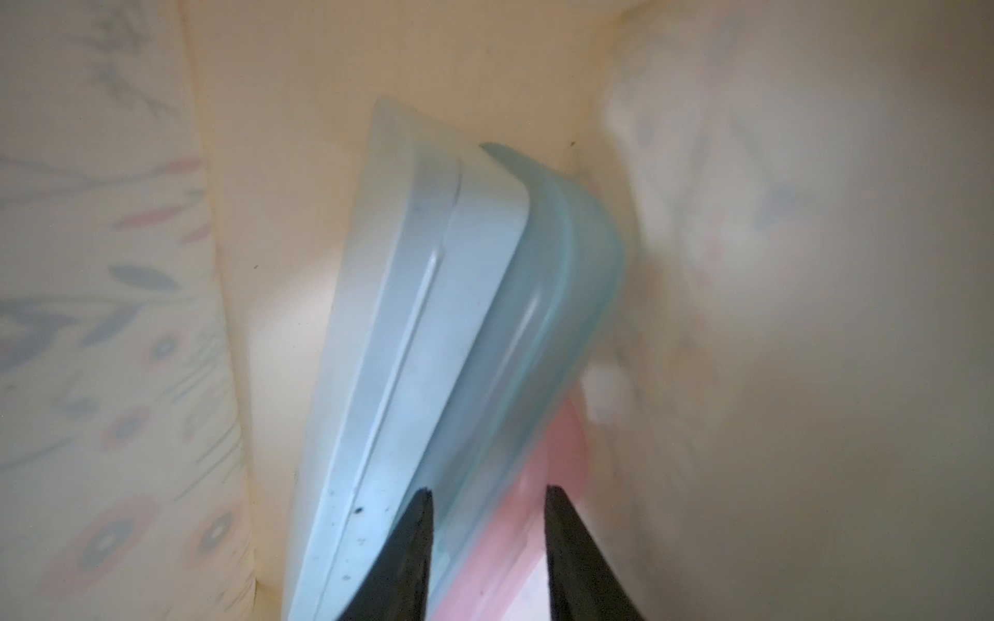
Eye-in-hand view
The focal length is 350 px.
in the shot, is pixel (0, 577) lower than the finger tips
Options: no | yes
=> yes
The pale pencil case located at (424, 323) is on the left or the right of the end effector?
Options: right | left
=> left
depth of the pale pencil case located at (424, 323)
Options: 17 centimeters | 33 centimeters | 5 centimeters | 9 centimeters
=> 9 centimeters
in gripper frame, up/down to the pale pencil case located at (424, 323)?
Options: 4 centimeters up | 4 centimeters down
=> 4 centimeters up
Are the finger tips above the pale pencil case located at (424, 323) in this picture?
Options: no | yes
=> no
